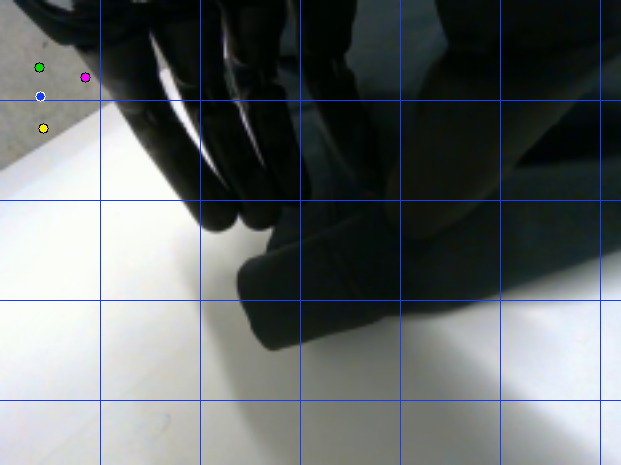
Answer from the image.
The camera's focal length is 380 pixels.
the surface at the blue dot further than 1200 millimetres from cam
no

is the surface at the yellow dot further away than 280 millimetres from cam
yes

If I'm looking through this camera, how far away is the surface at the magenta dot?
about 554 millimetres

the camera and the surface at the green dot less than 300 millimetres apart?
no

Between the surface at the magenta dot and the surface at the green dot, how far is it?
about 55 millimetres

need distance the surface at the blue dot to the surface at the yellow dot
about 44 millimetres

